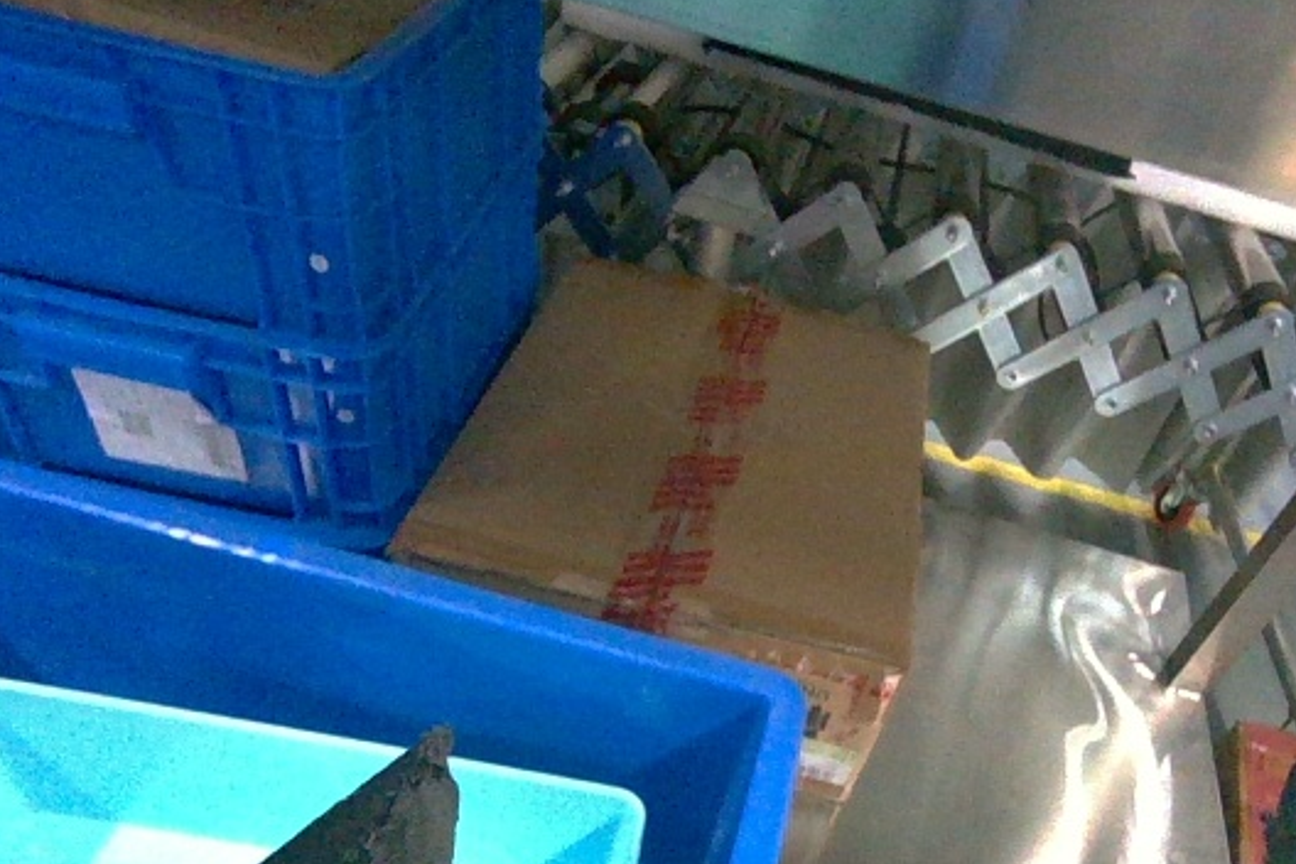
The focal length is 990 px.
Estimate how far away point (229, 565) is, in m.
0.45
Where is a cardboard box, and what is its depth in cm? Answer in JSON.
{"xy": [690, 460], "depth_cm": 80.1}
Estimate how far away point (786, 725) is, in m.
0.42
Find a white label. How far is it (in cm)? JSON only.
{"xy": [146, 423], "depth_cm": 64.2}
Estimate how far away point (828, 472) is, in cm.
82.6
